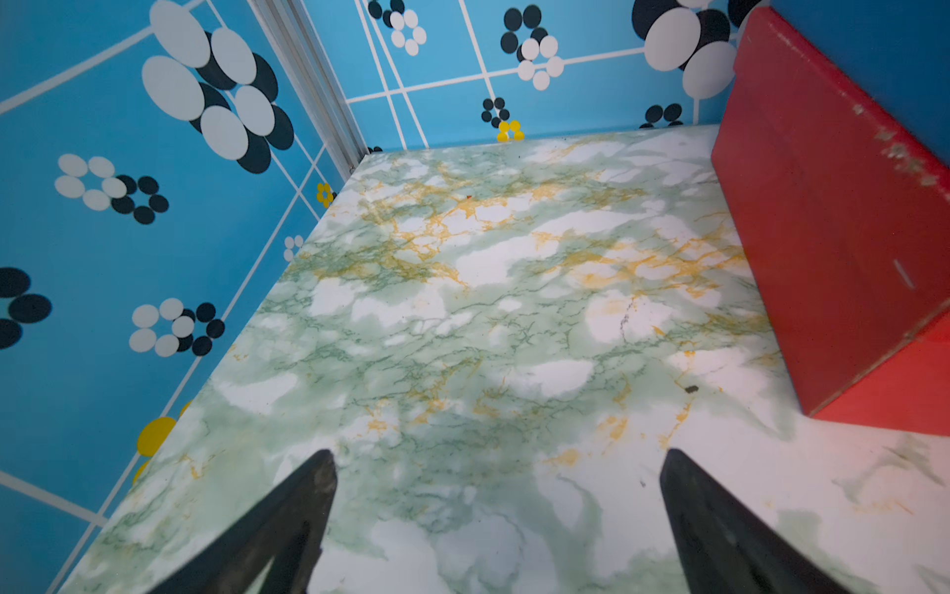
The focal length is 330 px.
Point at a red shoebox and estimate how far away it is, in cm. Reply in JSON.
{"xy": [836, 190], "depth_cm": 16.1}
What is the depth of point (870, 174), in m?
0.14
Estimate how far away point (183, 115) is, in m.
0.29
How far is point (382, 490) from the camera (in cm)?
19.1
